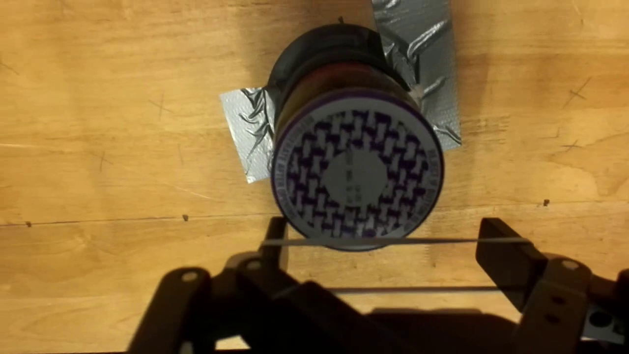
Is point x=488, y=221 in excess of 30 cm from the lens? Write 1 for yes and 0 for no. 0
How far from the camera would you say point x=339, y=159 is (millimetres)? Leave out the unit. 133
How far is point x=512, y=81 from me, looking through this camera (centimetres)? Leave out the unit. 25.1
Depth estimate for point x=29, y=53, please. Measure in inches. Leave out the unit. 9.8
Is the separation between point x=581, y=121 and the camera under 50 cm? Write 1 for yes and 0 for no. 1
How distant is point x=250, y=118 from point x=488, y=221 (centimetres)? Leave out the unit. 17.7
